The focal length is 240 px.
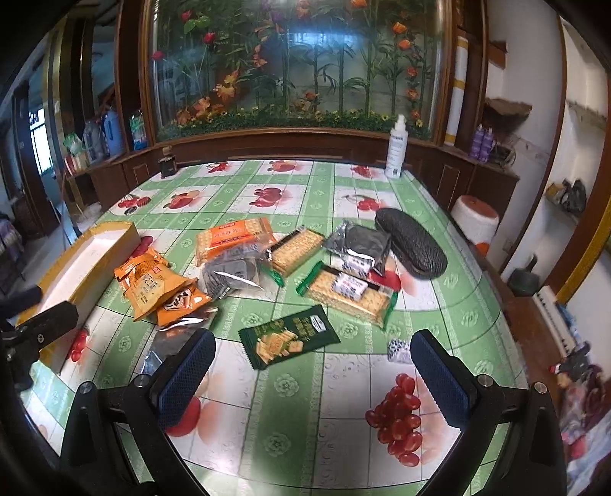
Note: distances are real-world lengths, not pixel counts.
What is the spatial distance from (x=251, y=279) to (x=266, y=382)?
0.112 metres

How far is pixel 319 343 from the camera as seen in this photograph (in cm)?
22.6

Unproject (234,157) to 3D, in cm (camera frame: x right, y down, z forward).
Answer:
(-45.2, -61.5, 123.0)

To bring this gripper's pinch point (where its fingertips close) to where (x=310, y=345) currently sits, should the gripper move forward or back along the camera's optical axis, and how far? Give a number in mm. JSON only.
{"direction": "forward", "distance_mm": 93}

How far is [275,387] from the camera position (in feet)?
0.635

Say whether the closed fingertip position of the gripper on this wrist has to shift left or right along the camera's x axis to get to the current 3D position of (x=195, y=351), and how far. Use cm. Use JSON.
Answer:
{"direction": "left", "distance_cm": 4.9}

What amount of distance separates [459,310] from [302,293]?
19.3 centimetres

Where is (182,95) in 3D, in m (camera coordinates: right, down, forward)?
(-0.792, -1.029, 1.005)

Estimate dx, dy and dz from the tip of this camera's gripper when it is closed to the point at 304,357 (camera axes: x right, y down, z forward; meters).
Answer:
(-0.008, 0.057, 0.089)

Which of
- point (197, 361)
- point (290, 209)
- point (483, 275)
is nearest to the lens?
point (197, 361)

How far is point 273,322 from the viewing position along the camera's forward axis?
239 millimetres

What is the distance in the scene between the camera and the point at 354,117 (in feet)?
3.720

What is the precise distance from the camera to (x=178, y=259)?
318 mm

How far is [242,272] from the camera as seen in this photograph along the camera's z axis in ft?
0.829

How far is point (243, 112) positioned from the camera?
3.703ft

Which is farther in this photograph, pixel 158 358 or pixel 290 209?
pixel 290 209

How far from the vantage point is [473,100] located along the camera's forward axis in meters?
0.912

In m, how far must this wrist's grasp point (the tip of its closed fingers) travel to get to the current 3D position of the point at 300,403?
0.105

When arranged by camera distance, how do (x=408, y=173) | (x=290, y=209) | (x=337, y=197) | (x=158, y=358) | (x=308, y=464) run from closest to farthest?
(x=308, y=464) → (x=158, y=358) → (x=290, y=209) → (x=337, y=197) → (x=408, y=173)

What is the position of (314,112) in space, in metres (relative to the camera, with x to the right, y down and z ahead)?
(0.015, -0.838, 1.122)

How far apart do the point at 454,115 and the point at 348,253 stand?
1469mm

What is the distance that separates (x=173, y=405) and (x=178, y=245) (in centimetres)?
33.8

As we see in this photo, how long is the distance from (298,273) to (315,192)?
240mm

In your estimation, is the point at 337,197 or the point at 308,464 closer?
the point at 308,464

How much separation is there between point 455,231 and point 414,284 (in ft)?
0.362

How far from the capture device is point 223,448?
0.469 feet

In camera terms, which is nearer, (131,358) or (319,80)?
(131,358)
